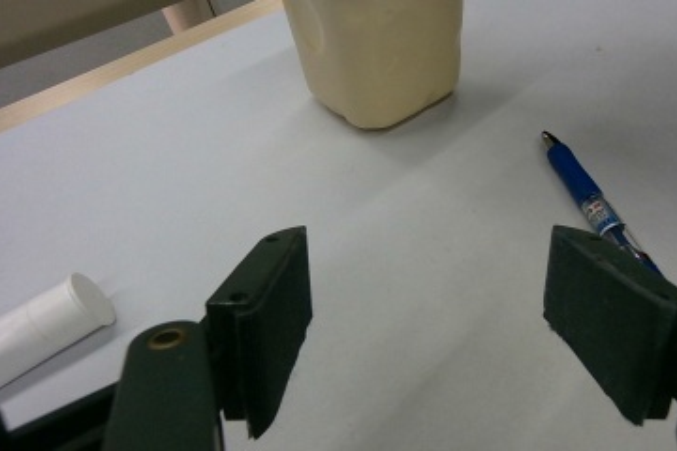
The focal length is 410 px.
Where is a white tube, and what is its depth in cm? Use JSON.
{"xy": [47, 320], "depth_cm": 16.2}
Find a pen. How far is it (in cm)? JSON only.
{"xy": [583, 192], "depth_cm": 19.4}
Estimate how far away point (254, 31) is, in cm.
37.0
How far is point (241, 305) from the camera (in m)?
0.068
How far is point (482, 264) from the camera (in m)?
0.185
